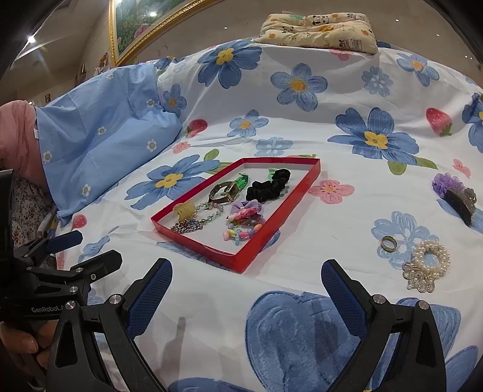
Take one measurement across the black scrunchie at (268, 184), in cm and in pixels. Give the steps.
Physical span ≈ 8.5 cm
Edge pixels: (246, 199), (289, 177)
Span in the image = √((289 - 246)² + (199 - 177)²) = 48 px
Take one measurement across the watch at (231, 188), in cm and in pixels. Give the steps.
Physical span ≈ 9.6 cm
Edge pixels: (207, 201), (248, 181)
Span in the image = √((248 - 207)² + (201 - 181)²) = 46 px
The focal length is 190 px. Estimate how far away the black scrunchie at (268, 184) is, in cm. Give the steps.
Depth = focal length · physical span / span in the image = 190 · 8.5 / 48 = 33.6 cm
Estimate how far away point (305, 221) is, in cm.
24.9
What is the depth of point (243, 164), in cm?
48.1
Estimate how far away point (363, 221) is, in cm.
22.0
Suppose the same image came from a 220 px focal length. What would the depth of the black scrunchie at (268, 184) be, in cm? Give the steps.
Depth = focal length · physical span / span in the image = 220 · 8.5 / 48 = 39.0 cm
